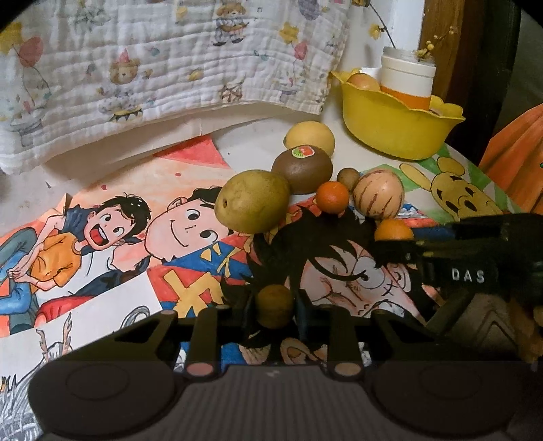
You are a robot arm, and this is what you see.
the spot at pixel (75, 163) distance to camera (m) ... 0.191
camera depth of the spot at pixel (317, 270) (m) ... 0.197
spatial distance the spot at pixel (172, 197) to the spot at pixel (442, 235) (m) ... 0.266
